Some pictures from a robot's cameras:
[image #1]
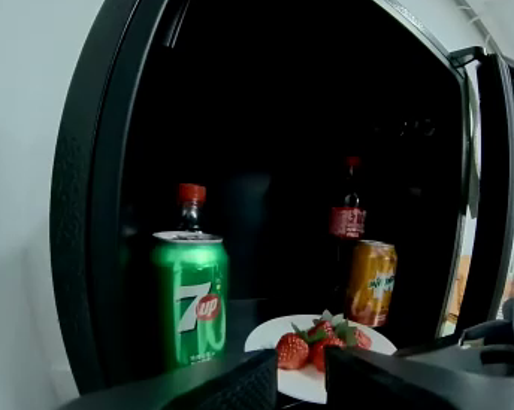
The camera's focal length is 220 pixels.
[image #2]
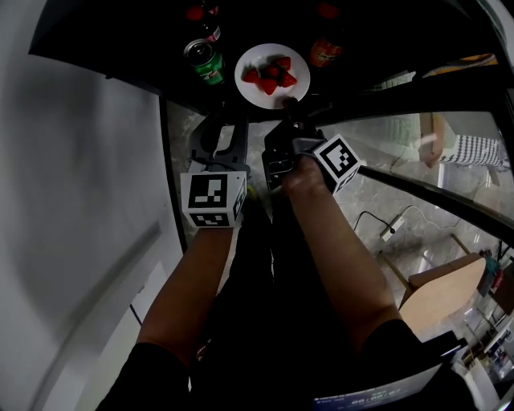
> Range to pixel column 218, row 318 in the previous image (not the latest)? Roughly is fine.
Pixel column 218, row 318 in the previous image (not the latest) lies at roughly 16 cm from the camera.
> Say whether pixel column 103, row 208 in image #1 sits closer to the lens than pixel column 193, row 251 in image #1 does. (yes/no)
yes
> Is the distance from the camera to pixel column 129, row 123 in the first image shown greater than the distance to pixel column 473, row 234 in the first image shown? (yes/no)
no
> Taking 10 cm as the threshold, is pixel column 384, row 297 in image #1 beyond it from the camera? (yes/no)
yes
